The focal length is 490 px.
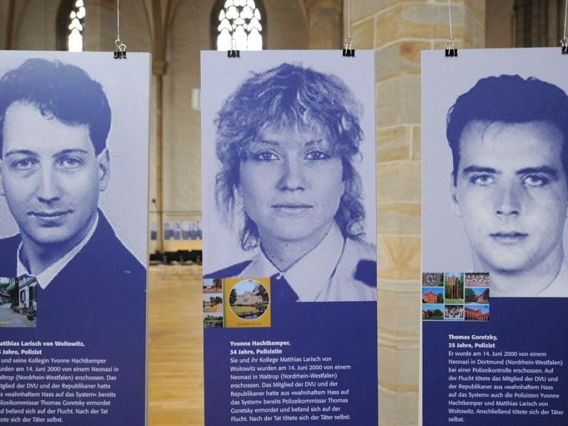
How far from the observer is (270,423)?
281cm

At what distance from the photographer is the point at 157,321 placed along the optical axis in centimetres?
905

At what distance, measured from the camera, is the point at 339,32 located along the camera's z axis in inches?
477

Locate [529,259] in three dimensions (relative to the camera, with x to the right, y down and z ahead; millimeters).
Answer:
(1392, 264, 2805)

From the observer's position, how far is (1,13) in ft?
54.2

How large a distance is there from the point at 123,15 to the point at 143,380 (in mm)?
17518

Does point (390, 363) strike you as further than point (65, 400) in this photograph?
Yes

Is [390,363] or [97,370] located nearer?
[97,370]

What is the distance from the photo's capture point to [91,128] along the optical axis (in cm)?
278

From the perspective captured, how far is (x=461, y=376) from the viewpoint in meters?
2.81

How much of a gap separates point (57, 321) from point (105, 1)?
1023 centimetres

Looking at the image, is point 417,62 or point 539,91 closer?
point 539,91

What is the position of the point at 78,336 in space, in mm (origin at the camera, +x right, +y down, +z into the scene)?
(-1149, 689, 2764)

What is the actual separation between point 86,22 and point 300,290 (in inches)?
414

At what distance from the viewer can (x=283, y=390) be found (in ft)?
9.20

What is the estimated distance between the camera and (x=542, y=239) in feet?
9.16

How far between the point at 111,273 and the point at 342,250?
4.34 feet

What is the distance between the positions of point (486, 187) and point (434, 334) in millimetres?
895

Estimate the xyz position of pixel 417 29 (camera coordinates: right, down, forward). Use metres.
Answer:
(0.88, -1.22, 3.28)

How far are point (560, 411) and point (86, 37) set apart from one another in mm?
11368

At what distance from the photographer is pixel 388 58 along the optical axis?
3350mm
